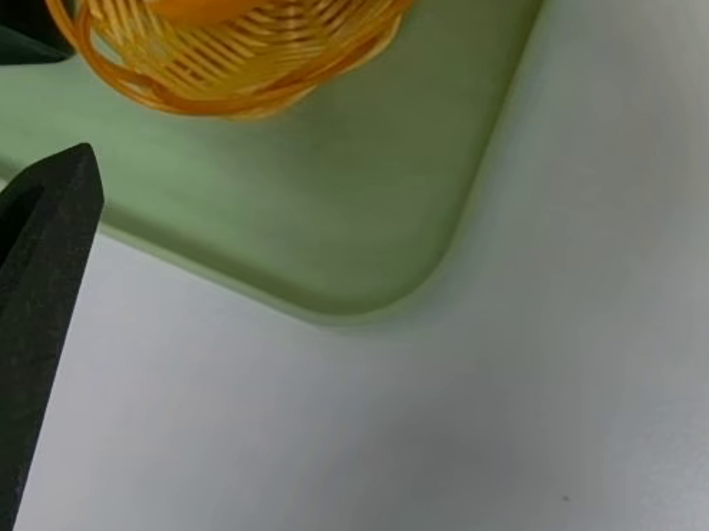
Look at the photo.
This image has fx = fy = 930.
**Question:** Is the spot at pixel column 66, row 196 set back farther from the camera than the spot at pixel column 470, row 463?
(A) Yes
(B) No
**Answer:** (B)

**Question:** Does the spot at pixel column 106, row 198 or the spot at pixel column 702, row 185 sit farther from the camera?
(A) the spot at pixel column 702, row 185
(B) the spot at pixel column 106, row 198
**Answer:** (B)

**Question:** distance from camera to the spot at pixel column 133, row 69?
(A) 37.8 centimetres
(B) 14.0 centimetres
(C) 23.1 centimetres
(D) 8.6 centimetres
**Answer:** (C)

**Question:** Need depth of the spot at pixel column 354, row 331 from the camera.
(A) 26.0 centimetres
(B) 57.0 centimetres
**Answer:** (A)

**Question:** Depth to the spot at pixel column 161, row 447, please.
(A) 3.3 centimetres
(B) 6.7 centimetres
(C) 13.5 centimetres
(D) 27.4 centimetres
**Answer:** (D)

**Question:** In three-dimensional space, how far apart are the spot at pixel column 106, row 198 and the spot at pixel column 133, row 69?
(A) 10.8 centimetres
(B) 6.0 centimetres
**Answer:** (B)

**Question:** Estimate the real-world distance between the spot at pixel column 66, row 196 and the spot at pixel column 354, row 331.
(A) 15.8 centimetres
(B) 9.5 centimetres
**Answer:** (A)

